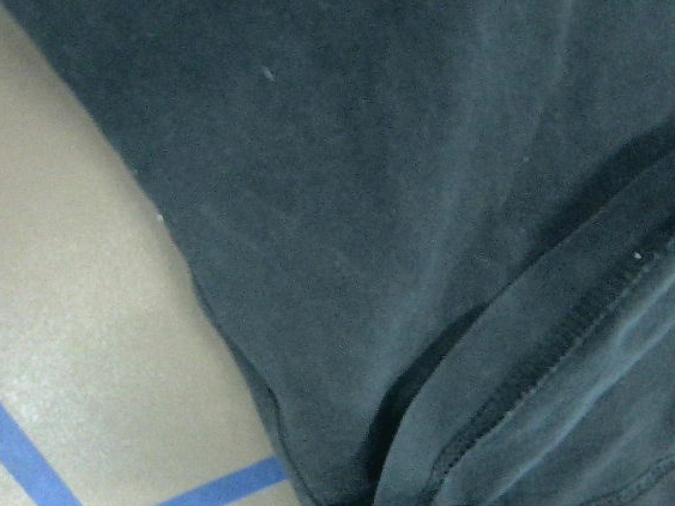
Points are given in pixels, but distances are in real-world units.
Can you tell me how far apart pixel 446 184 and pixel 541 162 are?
31mm

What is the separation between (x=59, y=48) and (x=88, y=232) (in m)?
0.044

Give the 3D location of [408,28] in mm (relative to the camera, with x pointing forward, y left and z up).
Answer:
(102, -13, 42)

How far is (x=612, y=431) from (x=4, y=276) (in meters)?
0.174

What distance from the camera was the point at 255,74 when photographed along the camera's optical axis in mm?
110

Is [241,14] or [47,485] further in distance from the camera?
[47,485]

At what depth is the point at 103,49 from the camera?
10.7 centimetres

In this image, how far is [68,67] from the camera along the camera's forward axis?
109 millimetres

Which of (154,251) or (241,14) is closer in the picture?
(241,14)

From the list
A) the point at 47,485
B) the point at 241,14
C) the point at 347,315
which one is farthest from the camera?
the point at 47,485

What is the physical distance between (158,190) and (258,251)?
26 mm

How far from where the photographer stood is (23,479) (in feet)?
0.512

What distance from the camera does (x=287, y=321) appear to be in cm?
13.2

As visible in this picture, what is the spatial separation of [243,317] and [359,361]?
0.030 meters

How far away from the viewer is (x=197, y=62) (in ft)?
0.357

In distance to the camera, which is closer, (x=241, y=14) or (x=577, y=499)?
(x=241, y=14)

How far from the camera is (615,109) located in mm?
131

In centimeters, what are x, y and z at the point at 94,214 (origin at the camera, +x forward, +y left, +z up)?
(13.3, 5.7, 0.9)

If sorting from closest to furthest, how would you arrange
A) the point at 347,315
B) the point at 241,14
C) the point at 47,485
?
the point at 241,14
the point at 347,315
the point at 47,485

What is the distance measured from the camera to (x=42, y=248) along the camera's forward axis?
0.134 meters

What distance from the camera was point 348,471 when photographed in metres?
0.154

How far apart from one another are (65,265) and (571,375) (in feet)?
0.414

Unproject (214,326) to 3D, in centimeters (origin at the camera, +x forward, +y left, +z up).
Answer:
(14.2, 3.1, -1.9)
